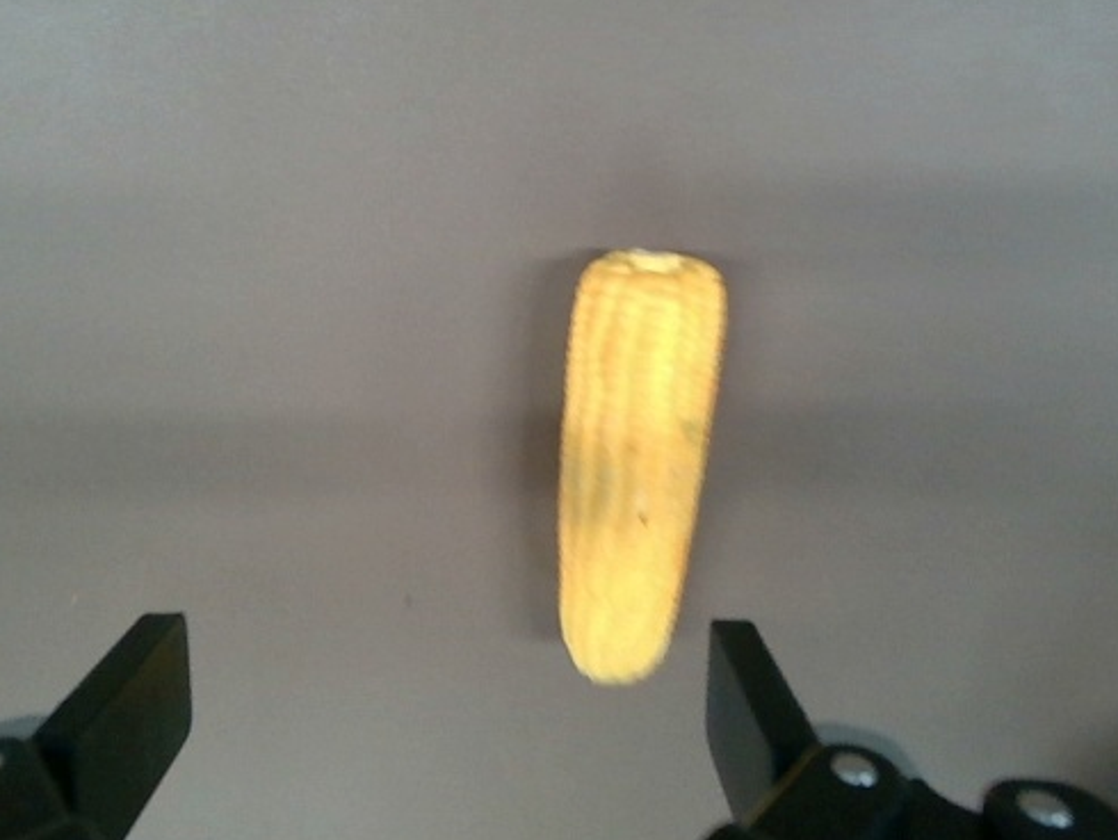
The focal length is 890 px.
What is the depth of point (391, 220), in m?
0.31
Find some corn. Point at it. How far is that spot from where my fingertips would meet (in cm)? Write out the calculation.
Where the fingertips would meet: pixel (456, 640), depth ≈ 16.4 cm
Corn: pixel (649, 325), depth ≈ 27.8 cm
Forward = object depth - fingertip depth = 27.8 - 16.4 = 11.4 cm
Right of the fingertips ≈ 5.3 cm
Down from the fingertips ≈ -5.8 cm
Distance = sqrt(forward^2 + right^2 + down^2) = sqrt(11.4^2 + 5.3^2 + (-5.8)^2) = 13.8 cm
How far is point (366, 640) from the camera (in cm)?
35.9
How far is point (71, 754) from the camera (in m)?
0.11
